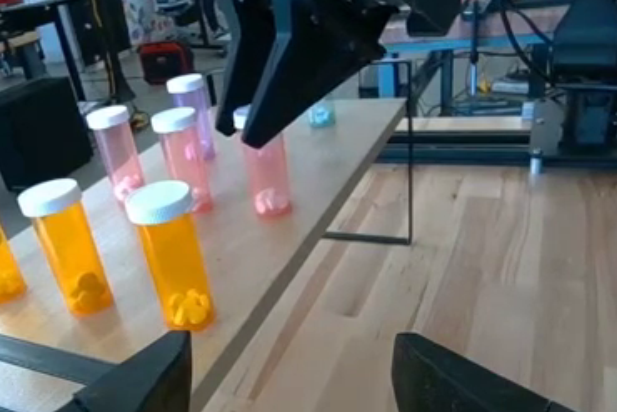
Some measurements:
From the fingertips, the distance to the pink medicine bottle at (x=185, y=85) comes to 33.5 centimetres.
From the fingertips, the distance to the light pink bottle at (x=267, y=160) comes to 21.5 centimetres.
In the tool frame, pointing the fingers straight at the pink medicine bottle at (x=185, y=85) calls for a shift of 6.2 centimetres left and 4.4 centimetres up.
